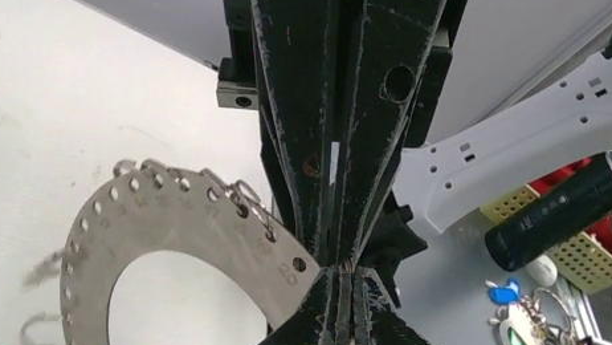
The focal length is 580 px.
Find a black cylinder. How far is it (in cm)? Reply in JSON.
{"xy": [606, 183], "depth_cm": 69.7}
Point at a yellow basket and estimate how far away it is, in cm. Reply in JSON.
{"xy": [595, 271], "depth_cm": 89.1}
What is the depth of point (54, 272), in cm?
41.0
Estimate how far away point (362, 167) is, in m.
0.159
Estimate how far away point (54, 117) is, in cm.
48.0
